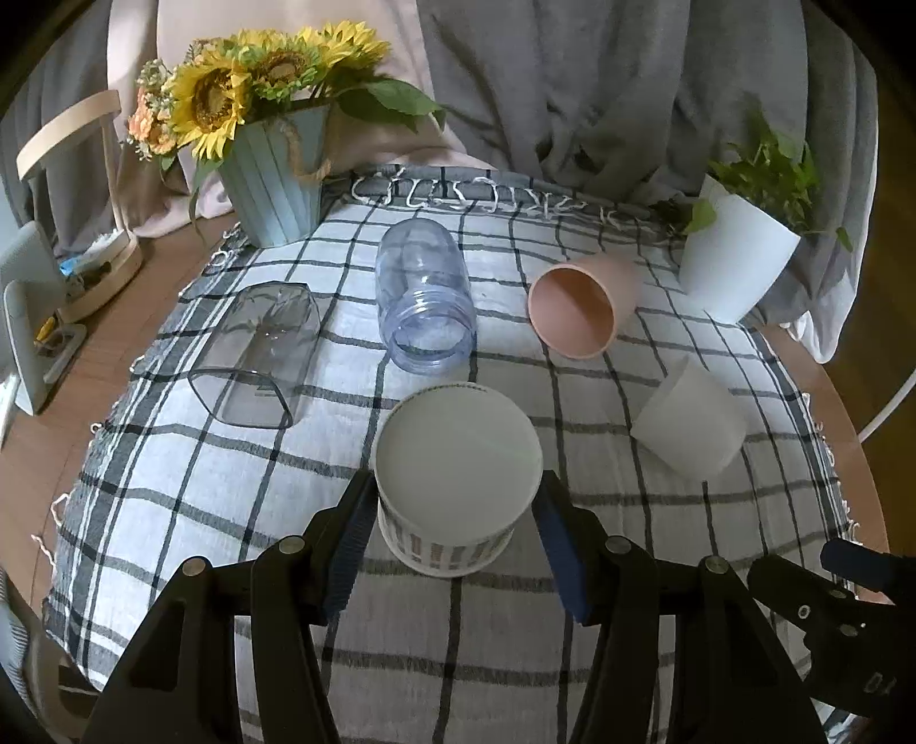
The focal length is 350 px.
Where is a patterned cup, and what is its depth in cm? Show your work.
Location: (459, 458)
Edges: (378, 437), (520, 516)
Apparent span = sqrt((520 - 378)^2 + (516 - 437)^2) = 162 px
Real span ≈ 4.6 cm
Distance = focal length * real span / apparent span = 350 * 4.6 / 162 = 9.9 cm
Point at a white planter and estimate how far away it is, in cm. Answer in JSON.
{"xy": [730, 264], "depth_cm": 28.1}
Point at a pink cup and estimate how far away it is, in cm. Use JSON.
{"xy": [580, 300], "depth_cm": 26.0}
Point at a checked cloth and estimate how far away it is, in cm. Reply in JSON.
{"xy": [481, 657], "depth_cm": 13.3}
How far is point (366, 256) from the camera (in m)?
0.34
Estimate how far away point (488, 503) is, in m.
0.09
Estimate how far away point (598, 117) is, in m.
0.32
